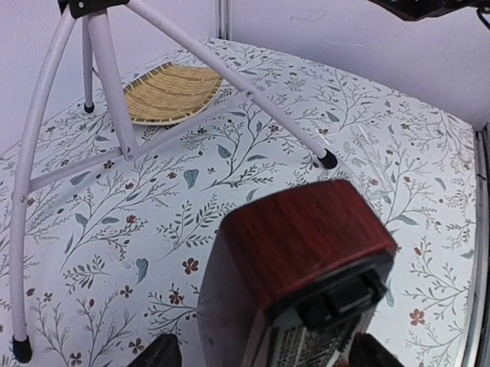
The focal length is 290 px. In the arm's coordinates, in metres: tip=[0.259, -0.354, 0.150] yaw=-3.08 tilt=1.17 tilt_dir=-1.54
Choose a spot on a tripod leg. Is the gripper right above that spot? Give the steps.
Tripod leg: at (19, 196)
Going straight down, the gripper lands at: (265, 349)
Gap right in the image ≈ -0.182 m
Gap up in the image ≈ 0.088 m
Image right, in the arm's axes = (cos(yaw), sin(yaw)) = (cos(-3.08), sin(-3.08)) = (-0.998, -0.062)
Image up, in the arm's axes = (-sin(yaw), cos(yaw)) = (0.062, -0.998)
Move = gap right × image right + gap up × image up = -0.182 × (-0.998, -0.062) + 0.088 × (0.062, -0.998) = (0.187, -0.077) m
New position = tip + move = (0.259, -0.354) + (0.187, -0.077) = (0.446, -0.431) m
Distance to move = √(0.187² + (-0.077)²) = 0.202 m
Lined up (within 0.02 m)? 0.202 ≥ 0.02, so no
